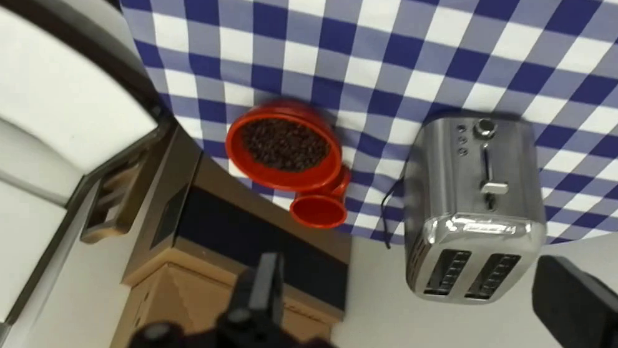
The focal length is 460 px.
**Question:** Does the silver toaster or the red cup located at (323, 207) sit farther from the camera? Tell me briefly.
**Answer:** The red cup is further away.

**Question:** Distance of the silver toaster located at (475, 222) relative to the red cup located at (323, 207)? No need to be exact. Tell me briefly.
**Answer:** 0.28 m

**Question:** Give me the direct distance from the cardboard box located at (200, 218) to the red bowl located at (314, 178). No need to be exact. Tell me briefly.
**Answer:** Close to 0.50 m.

